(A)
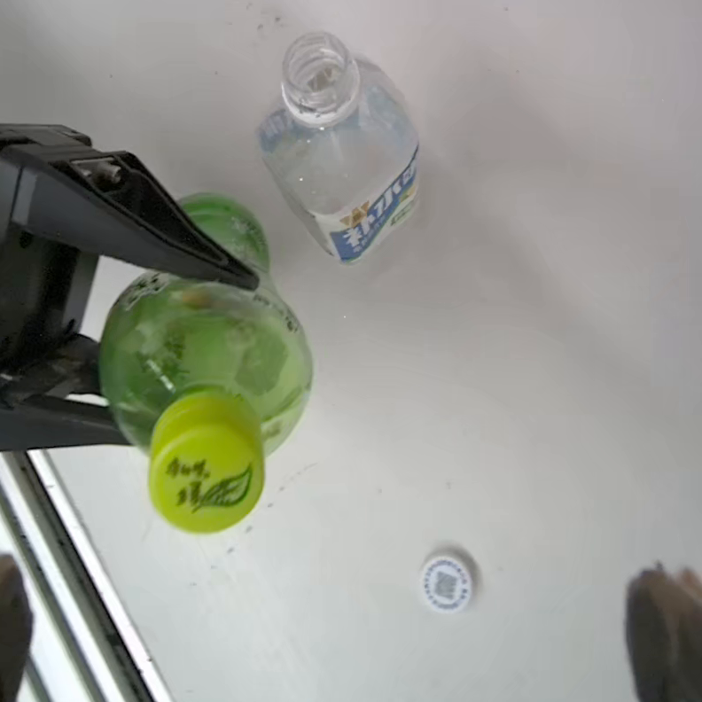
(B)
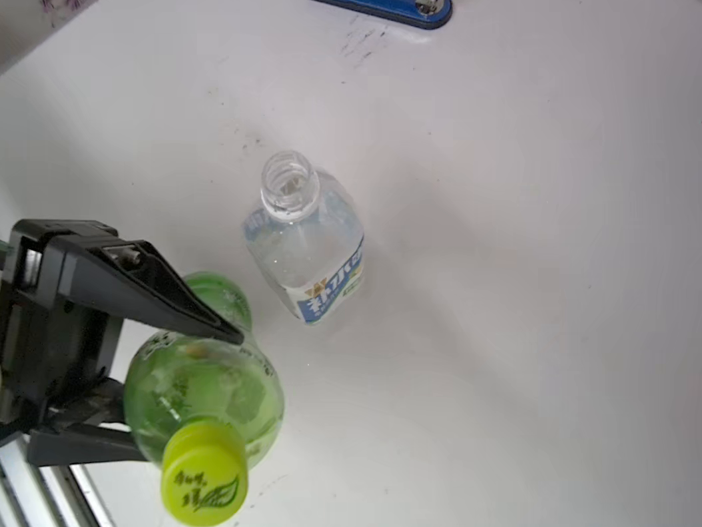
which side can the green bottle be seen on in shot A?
left
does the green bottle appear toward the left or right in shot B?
left
